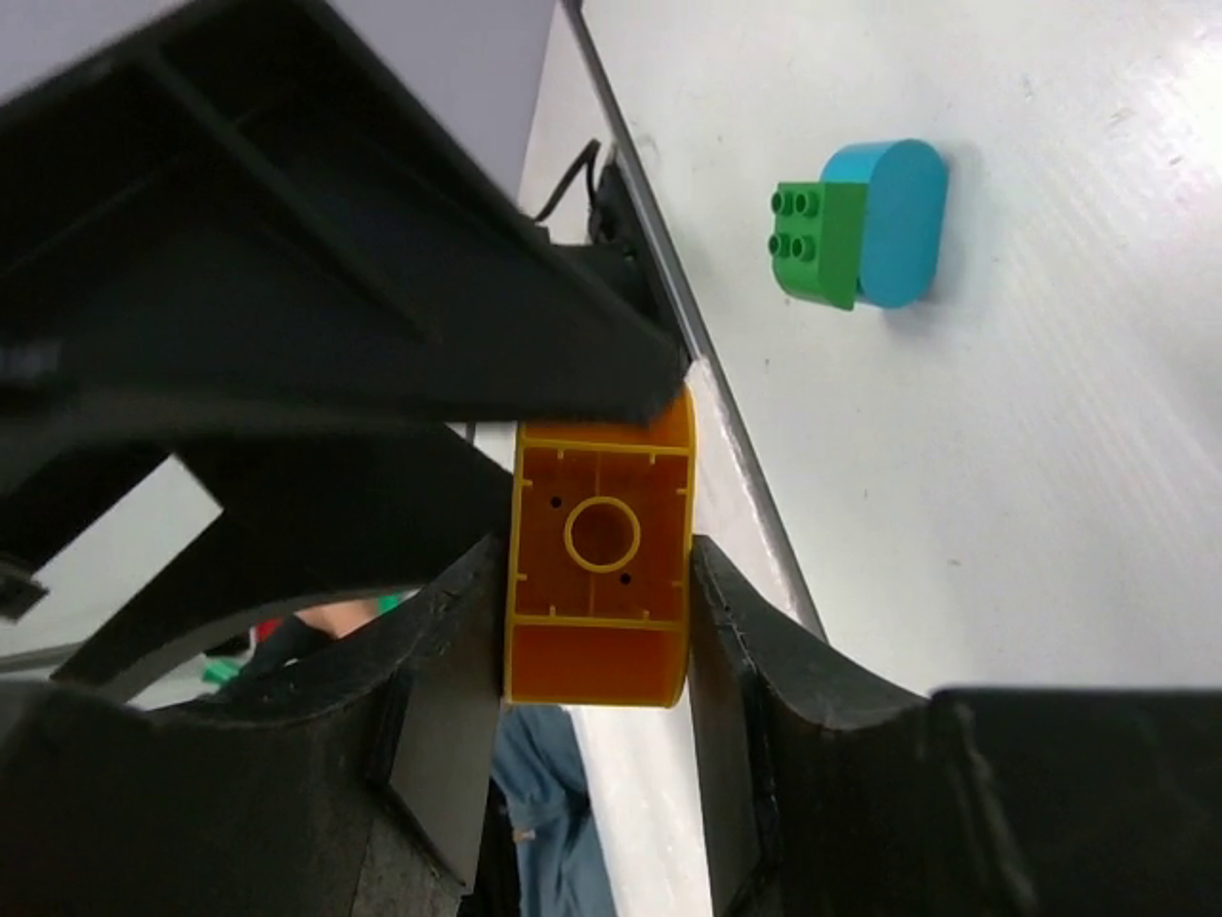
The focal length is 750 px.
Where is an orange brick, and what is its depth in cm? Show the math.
Location: (596, 554)
Opposite edges: (509, 543), (689, 549)
Span in the image = sqrt((689 - 509)^2 + (549 - 543)^2) = 180 px
Physical span: about 3.1 cm
Distance from the camera = focal length * physical span / span in the image = 750 * 3.1 / 180 = 12.9 cm
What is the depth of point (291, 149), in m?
0.11
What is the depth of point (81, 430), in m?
0.08
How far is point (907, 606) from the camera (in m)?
0.34
